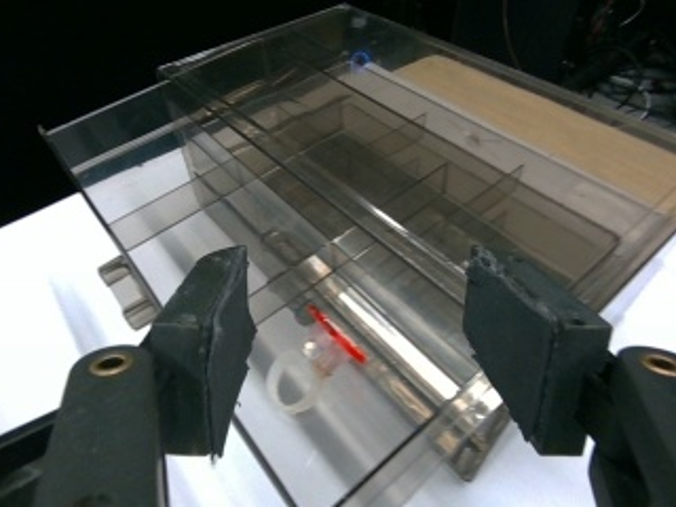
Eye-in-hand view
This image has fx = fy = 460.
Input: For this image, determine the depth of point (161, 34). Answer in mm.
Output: The depth is 728 millimetres.
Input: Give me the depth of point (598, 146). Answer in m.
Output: That's 0.207 metres.
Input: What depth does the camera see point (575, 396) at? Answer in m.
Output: That's 0.075 metres.
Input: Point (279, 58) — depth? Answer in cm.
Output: It's roughly 27.3 centimetres from the lens.
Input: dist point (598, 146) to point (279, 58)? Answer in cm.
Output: Somewhere around 17.8 centimetres.
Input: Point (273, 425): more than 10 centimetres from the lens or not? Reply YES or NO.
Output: YES
